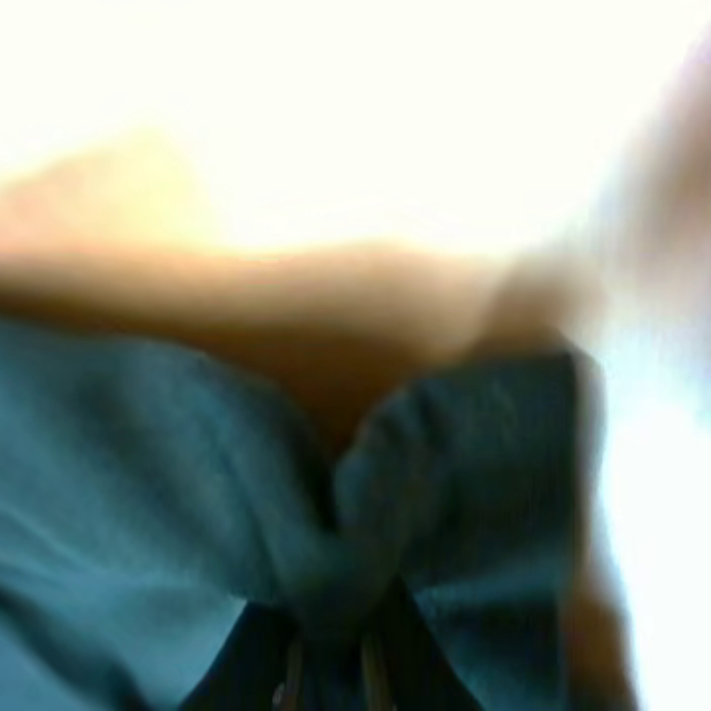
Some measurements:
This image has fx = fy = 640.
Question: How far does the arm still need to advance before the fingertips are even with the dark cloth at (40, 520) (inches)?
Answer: 2.6

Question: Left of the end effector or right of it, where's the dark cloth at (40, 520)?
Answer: left

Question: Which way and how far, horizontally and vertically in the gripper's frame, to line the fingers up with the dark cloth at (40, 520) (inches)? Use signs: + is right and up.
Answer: -3.1, -1.6

